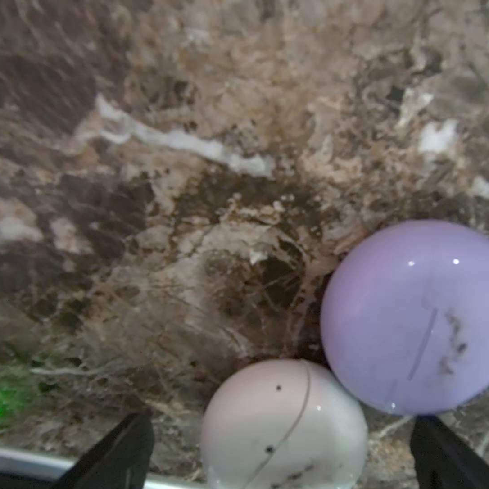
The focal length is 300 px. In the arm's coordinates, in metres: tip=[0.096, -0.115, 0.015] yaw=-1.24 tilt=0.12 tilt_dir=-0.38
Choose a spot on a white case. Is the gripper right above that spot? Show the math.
White case: at (281, 439)
Going straight down, the gripper lands at: (281, 430)
Gap right in the image ≈ -0.001 m
Gap up in the image ≈ 0.012 m, after correcting for the viewing angle (in raw pixels, the point is below the landing spot)
Image right, in the arm's axes = (cos(yaw), sin(yaw)) = (cos(-1.24), sin(-1.24)) = (0.325, -0.946)
Image up, in the arm's axes = (-sin(yaw), cos(yaw)) = (0.946, 0.325)
Move = gap right * image right + gap up * image up = -0.001 * (0.325, -0.946) + 0.012 * (0.946, 0.325) = (0.011, 0.005) m
Target = tip + move = (0.096, -0.115) + (0.011, 0.005) = (0.107, -0.110) m
Distance to move = sqrt(0.011^2 + 0.005^2) = 0.012 m
Lined up (within 0.02 m)? 0.012 < 0.02, so yes
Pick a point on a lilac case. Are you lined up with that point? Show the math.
Lilac case: at (422, 317)
Going straight down, the gripper lands at: (281, 430)
Gap right in the image ≈ 0.030 m
Gap up in the image ≈ 0.046 m
Image right, in the arm's axes = (cos(yaw), sin(yaw)) = (cos(-1.24), sin(-1.24)) = (0.325, -0.946)
Image up, in the arm's axes = (-sin(yaw), cos(yaw)) = (0.946, 0.325)
Move = gap right * image right + gap up * image up = 0.030 * (0.325, -0.946) + 0.046 * (0.946, 0.325) = (0.053, -0.013) m
Target = tip + move = (0.096, -0.115) + (0.053, -0.013) = (0.149, -0.128) m
Distance to move = sqrt(0.053^2 + (-0.013)^2) = 0.055 m
Lined up (within 0.02 m)? 0.055 >= 0.02, so no
